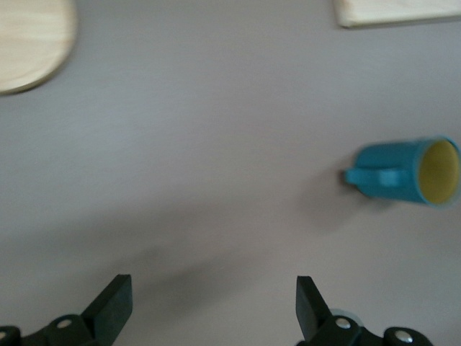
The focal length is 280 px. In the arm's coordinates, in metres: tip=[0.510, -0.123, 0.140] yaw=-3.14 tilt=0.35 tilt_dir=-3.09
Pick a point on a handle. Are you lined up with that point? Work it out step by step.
Handle: at (387, 176)
Going straight down, the gripper lands at: (177, 226)
Error right in the picture ≈ 0.220 m
Error up in the picture ≈ 0.048 m
Picture right, in the arm's axes = (cos(yaw), sin(yaw)) = (cos(-3.14), sin(-3.14)) = (-1.000, -0.002)
Picture up, in the arm's axes = (-sin(yaw), cos(yaw)) = (0.002, -1.000)
Move = error right * picture right + error up * picture up = 0.220 * (-1.000, -0.002) + 0.048 * (0.002, -1.000) = (-0.220, -0.048) m
Target = tip + move = (0.510, -0.123) + (-0.220, -0.048) = (0.290, -0.171) m
Distance to move = sqrt((-0.220)^2 + (-0.048)^2) = 0.225 m
Lined up (within 0.02 m)? 0.225 >= 0.02, so no
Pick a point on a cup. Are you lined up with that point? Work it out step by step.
Cup: at (416, 171)
Going straight down, the gripper lands at: (177, 226)
Error right in the picture ≈ 0.241 m
Error up in the picture ≈ 0.054 m
Picture right, in the arm's axes = (cos(yaw), sin(yaw)) = (cos(-3.14), sin(-3.14)) = (-1.000, -0.002)
Picture up, in the arm's axes = (-sin(yaw), cos(yaw)) = (0.002, -1.000)
Move = error right * picture right + error up * picture up = 0.241 * (-1.000, -0.002) + 0.054 * (0.002, -1.000) = (-0.241, -0.054) m
Target = tip + move = (0.510, -0.123) + (-0.241, -0.054) = (0.269, -0.177) m
Distance to move = sqrt((-0.241)^2 + (-0.054)^2) = 0.247 m
Lined up (within 0.02 m)? 0.247 >= 0.02, so no
